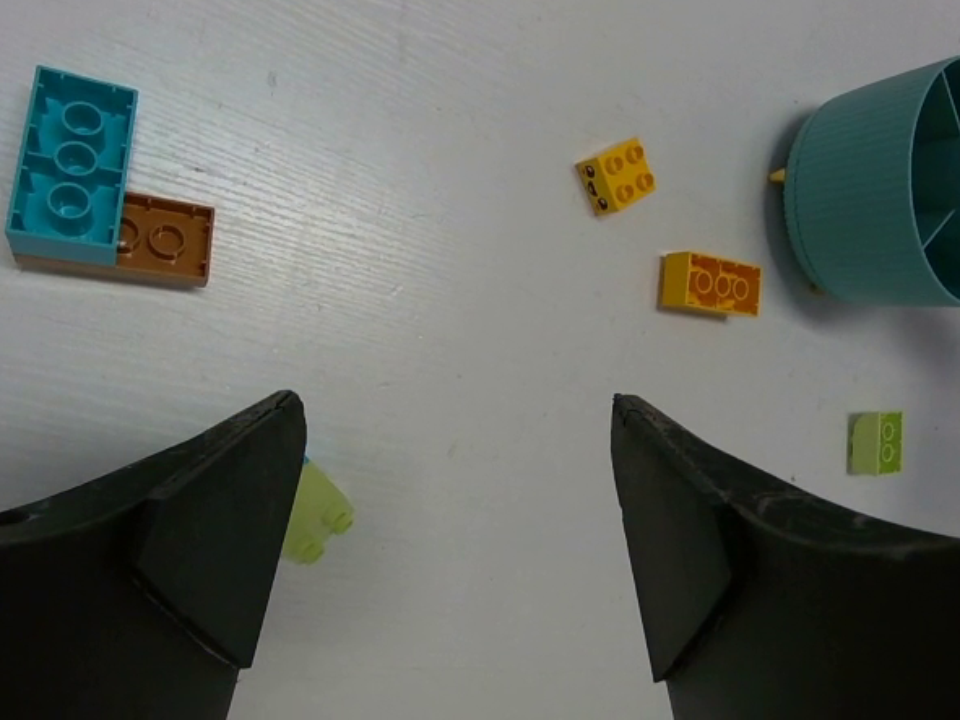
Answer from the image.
Input: After a horizontal flip of the picture, would the cyan lego near [70, 182] sit further to the left or right than the yellow lego near [618, 179]? Answer in JSON.
Output: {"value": "right"}
Input: If the cyan lego near [70, 182] drifted to the left in the image, would it gain clearance from the yellow lego near [618, 179]? Answer in JSON.
Output: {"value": "yes"}
Input: If someone said the cyan lego near [70, 182] is nearer the camera than the yellow lego near [618, 179], would they be right or wrong? Answer in JSON.
Output: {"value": "right"}
Input: If a sensor reports each object's distance from the lens in meters, which reading would be lower, the yellow lego near [618, 179] or the cyan lego near [70, 182]? Answer in JSON.
Output: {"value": "the cyan lego"}
